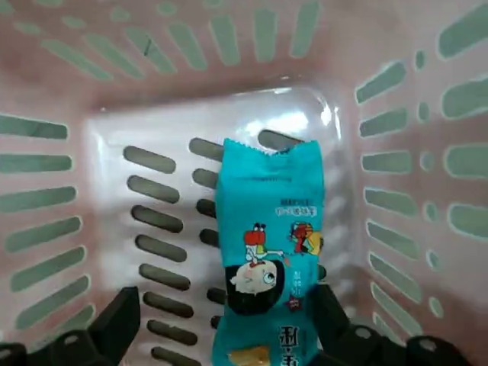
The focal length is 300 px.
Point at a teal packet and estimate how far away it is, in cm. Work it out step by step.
Pixel: (270, 196)
Opposite edges: (221, 252), (318, 254)
Apparent size = √((318 - 221)² + (254 - 252)²) = 97 px
Physical size ≈ 4.6 cm
Depth = focal length × physical size / apparent size = 300 × 4.6 / 97 = 14.2 cm
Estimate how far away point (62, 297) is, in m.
0.146
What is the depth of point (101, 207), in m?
0.176
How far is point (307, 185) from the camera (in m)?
0.143
